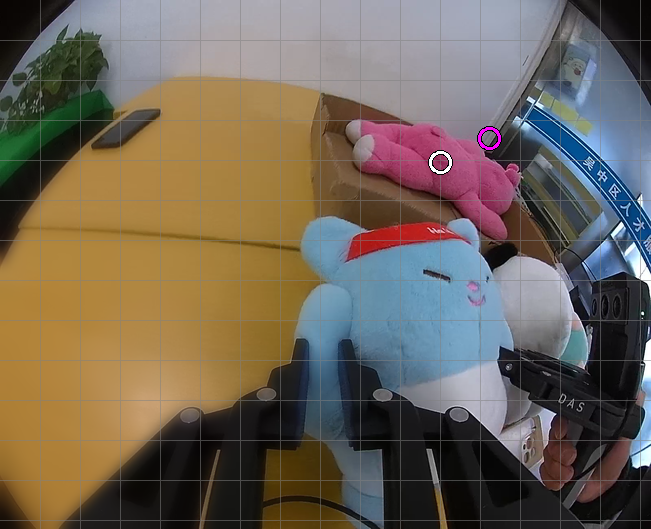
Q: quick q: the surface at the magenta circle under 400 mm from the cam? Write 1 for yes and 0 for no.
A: 0
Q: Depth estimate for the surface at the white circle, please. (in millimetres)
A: 346
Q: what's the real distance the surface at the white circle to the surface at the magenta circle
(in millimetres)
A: 936
